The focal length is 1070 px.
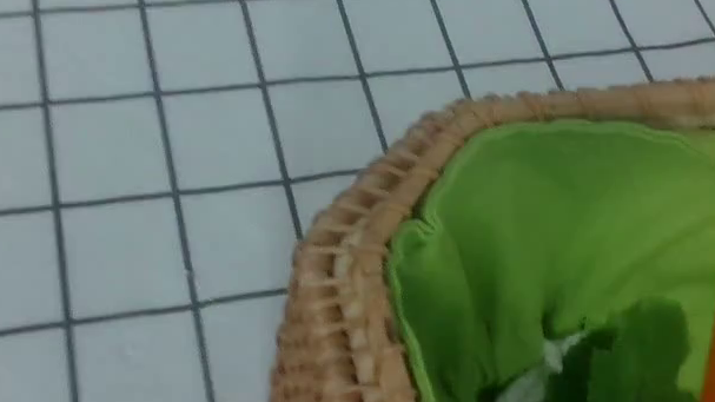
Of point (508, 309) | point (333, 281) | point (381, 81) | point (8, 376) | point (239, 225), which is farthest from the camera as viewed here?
point (381, 81)

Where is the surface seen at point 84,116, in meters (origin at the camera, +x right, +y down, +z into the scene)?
(-0.108, -0.033, 0.435)

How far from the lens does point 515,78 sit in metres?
0.477

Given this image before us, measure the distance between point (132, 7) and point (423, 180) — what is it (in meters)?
0.265

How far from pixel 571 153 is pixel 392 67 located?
8.29 inches

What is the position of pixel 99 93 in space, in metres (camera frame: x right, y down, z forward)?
(-0.104, -0.042, 0.444)

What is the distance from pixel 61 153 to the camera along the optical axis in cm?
42.0

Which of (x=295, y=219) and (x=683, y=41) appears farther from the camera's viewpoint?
(x=683, y=41)

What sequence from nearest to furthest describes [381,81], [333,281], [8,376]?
[333,281], [8,376], [381,81]

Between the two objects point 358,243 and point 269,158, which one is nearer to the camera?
point 358,243

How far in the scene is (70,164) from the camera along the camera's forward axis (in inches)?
16.41

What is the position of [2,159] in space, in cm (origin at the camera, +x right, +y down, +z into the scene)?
(-13.3, -1.5, 41.5)

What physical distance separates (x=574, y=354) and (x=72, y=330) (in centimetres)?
17.2

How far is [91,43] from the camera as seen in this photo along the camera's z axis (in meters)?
0.462

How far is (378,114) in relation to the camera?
1.485ft

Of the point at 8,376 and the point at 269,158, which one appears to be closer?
the point at 8,376

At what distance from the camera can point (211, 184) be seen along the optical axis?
0.418 meters

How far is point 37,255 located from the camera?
0.388 m

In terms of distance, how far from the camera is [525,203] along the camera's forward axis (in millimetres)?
274

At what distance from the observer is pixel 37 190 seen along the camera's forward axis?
40.7 cm

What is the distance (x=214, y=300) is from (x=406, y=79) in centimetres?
14.3

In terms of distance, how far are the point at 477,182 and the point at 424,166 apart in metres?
0.016

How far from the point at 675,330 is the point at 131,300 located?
190 millimetres
